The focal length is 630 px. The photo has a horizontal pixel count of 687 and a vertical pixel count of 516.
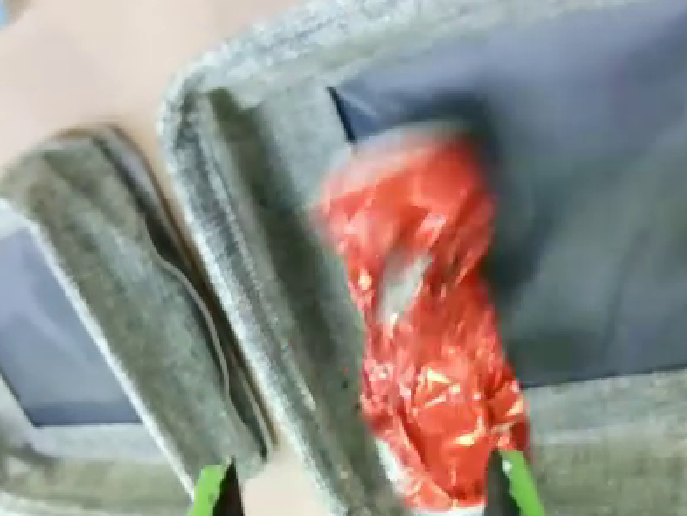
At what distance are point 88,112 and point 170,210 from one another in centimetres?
7.0

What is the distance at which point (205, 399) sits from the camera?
32.7 centimetres

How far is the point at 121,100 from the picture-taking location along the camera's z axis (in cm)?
30.3

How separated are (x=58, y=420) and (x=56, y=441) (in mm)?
28

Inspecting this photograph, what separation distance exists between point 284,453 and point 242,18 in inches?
10.11

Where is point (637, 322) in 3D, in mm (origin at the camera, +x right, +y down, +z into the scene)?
(125, 25, 252)

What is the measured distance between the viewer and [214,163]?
9.08 inches

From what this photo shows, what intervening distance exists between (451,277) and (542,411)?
0.105 meters

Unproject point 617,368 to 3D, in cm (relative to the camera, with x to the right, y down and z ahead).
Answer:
(12.2, 4.7, 26.4)

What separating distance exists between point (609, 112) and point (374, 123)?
91 millimetres

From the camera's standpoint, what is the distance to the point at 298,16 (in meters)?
0.180

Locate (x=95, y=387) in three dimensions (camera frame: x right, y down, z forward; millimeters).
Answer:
(-175, 88, 420)

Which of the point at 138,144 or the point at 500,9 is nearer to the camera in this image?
the point at 500,9

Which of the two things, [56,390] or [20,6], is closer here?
[20,6]

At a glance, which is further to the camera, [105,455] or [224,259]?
[105,455]

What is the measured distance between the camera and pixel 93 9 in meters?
0.284

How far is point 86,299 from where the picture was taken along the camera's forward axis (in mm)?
267

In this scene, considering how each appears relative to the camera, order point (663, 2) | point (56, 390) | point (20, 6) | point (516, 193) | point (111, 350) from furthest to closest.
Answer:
point (56, 390) > point (20, 6) > point (111, 350) > point (516, 193) > point (663, 2)

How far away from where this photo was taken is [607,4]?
19.7 cm

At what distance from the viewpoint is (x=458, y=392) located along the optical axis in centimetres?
23.3

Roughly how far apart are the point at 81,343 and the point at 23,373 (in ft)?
0.301

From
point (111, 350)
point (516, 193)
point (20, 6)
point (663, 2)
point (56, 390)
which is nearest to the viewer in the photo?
point (663, 2)

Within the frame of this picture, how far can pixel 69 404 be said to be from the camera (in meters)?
0.444
